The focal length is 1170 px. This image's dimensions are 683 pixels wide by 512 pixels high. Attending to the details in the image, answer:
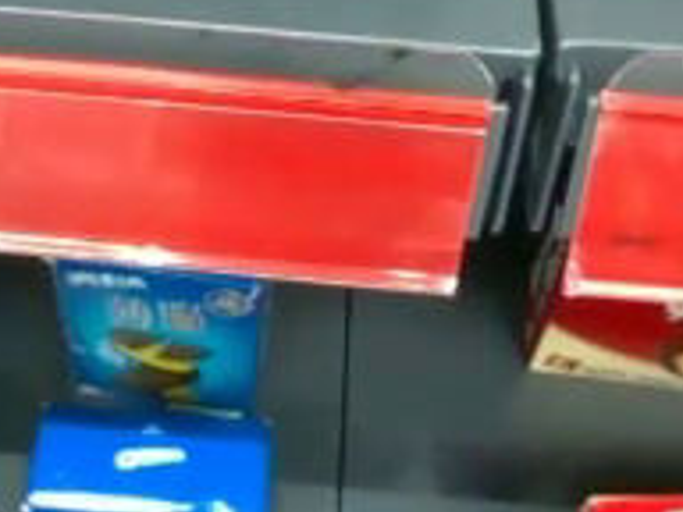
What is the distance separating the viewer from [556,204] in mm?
225

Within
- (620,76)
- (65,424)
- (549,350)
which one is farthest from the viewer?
(549,350)

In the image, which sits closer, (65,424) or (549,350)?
(65,424)

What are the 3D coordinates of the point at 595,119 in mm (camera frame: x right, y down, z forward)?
(43, -23, 209)

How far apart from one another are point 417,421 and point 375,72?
1.345 ft

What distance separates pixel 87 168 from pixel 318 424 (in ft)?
1.301

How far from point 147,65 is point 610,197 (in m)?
0.086

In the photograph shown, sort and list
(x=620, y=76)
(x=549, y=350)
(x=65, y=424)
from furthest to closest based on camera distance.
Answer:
(x=549, y=350), (x=65, y=424), (x=620, y=76)

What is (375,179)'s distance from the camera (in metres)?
0.213

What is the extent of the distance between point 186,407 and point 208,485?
0.393ft

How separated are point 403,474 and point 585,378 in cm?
11.1

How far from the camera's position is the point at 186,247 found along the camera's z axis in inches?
8.74

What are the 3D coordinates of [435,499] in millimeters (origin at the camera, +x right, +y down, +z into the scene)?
(44, 120, 578)

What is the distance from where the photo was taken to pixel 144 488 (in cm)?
44.0

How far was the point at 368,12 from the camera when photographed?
0.211 metres

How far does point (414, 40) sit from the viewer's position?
0.682 ft

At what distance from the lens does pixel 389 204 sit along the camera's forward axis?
0.708 feet

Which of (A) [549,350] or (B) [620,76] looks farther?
(A) [549,350]

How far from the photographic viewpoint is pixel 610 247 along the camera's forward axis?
0.733ft

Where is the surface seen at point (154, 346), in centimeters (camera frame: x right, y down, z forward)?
(-8.6, 4.2, 52.5)

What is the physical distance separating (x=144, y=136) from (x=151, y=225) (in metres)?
0.019

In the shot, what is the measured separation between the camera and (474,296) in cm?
64.1
